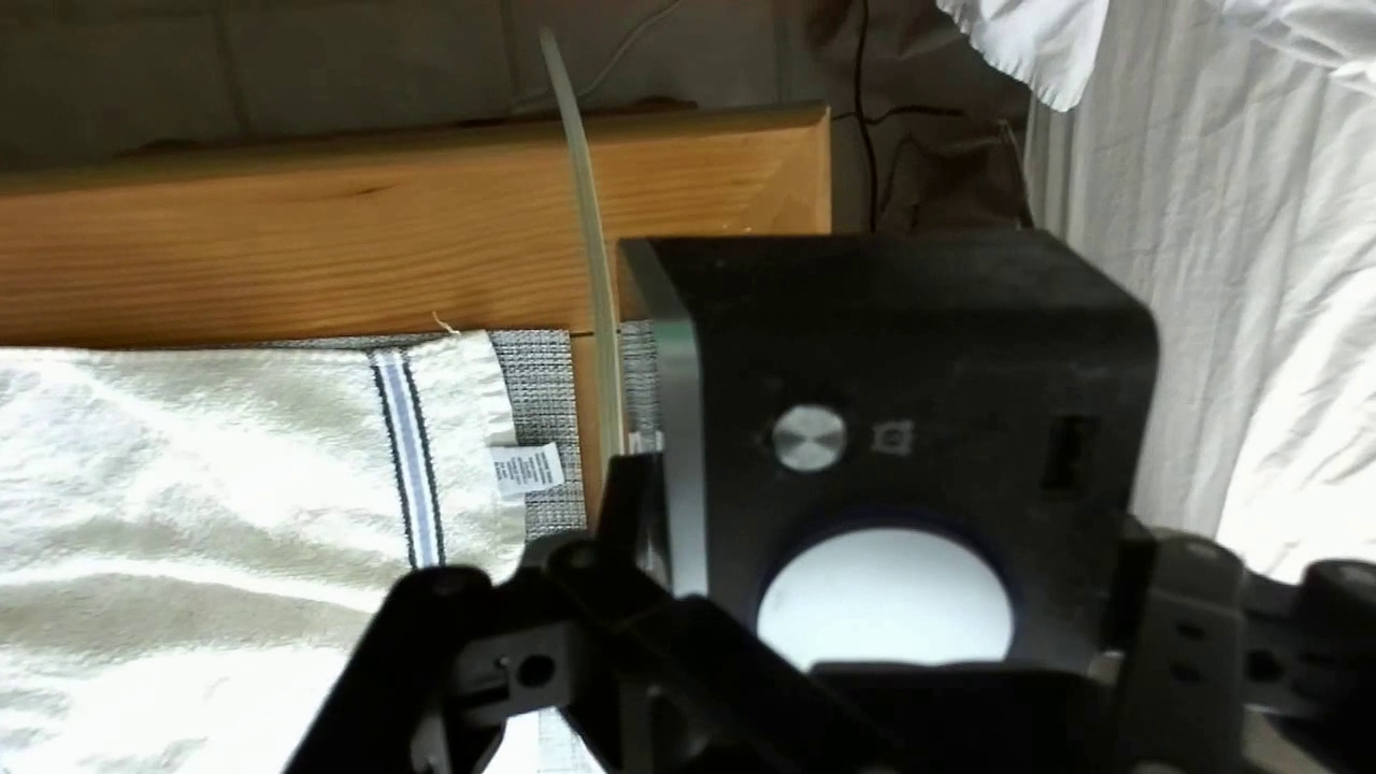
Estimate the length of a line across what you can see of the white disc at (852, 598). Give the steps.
Real span ≈ 4.0 cm
Endpoints: (761, 602), (1006, 592)
Apparent span = sqrt((1006 - 761)^2 + (602 - 592)^2) = 245 px
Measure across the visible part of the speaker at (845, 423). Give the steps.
Real span ≈ 7.5 cm
Endpoints: (660, 399), (1136, 461)
Apparent span = sqrt((1136 - 660)^2 + (461 - 399)^2) = 480 px
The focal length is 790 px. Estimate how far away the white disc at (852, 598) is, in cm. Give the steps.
Depth = focal length * real span / apparent span = 790 * 4.0 / 245 = 12.9 cm
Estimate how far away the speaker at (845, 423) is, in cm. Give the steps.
Depth = focal length * real span / apparent span = 790 * 7.5 / 480 = 12.3 cm
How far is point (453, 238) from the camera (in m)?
0.328
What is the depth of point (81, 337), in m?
0.335
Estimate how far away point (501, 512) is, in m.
0.380
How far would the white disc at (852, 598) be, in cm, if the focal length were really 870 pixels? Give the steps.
Depth = focal length * real span / apparent span = 870 * 4.0 / 245 = 14.2 cm
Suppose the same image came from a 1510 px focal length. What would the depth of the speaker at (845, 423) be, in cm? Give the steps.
Depth = focal length * real span / apparent span = 1510 * 7.5 / 480 = 23.6 cm
